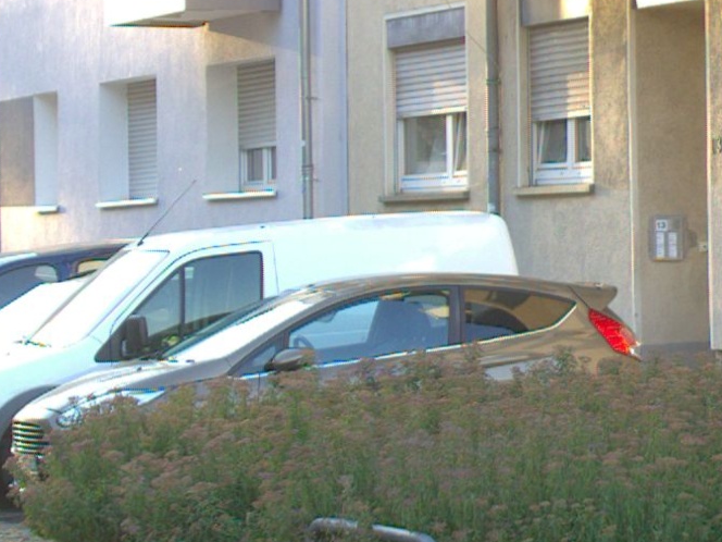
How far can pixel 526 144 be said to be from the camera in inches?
1223

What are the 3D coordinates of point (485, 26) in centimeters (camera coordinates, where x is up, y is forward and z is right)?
(210, 3220, 107)

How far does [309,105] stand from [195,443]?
16.8 metres

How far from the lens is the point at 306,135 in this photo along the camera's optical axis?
37339 millimetres

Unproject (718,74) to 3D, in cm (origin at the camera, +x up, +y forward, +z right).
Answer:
(150, 2864, 276)

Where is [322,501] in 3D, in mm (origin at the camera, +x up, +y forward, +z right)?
(-1000, 16321, -170)

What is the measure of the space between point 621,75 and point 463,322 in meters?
6.79

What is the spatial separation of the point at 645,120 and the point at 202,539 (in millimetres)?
12395

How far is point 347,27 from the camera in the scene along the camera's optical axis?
34.9 m

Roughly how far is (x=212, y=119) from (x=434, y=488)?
79.0ft

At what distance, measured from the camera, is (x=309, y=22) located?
36.1 metres

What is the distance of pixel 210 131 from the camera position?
3923 centimetres

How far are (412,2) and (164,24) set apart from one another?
24.5ft

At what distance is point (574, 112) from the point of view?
3069 cm

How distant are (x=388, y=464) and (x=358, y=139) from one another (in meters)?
19.0

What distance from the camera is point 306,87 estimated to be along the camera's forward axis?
1468 inches

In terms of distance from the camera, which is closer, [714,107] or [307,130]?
[714,107]

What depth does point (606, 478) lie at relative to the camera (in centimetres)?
1505

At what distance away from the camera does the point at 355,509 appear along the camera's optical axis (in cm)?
1599
